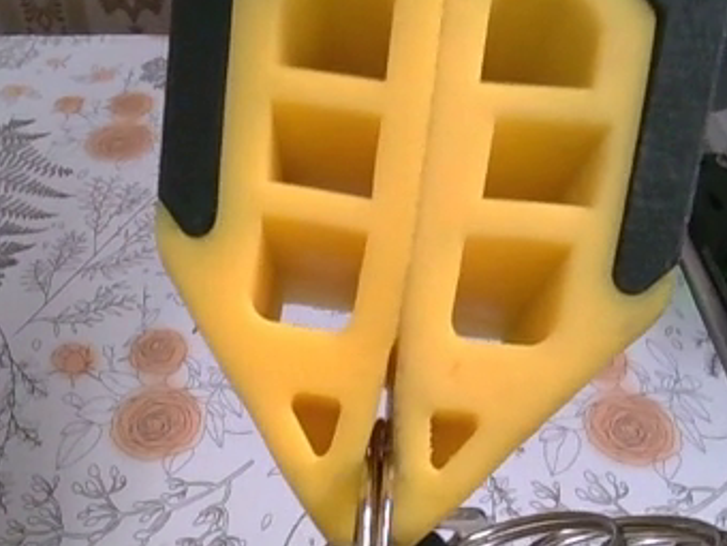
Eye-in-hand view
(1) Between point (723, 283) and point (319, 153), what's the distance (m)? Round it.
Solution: Around 0.38 meters, point to point.
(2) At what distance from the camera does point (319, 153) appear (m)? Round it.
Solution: Estimated at 0.09 meters.
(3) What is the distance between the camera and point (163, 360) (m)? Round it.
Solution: Approximately 0.38 meters.
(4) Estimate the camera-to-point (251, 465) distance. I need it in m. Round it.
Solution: It's 0.34 meters away.
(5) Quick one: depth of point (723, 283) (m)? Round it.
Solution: Point (723, 283) sits about 0.42 meters away.
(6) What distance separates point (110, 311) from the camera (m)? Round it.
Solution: The depth is 0.40 meters.
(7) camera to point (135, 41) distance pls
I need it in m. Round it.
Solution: It's about 0.59 meters away.
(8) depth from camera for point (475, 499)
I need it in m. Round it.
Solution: About 0.33 meters.
